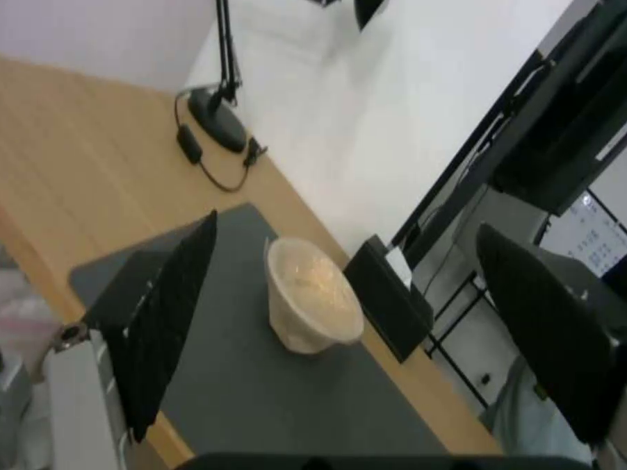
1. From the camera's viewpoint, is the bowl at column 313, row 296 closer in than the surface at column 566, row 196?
yes
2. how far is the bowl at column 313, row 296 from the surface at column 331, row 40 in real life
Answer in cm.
~56.0 centimeters
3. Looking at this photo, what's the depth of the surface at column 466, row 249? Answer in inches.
~81.1 inches
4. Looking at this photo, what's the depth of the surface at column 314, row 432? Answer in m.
~0.421 meters
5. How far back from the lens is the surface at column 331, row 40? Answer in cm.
~87.9 centimeters
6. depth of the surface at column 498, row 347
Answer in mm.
~2776 millimeters
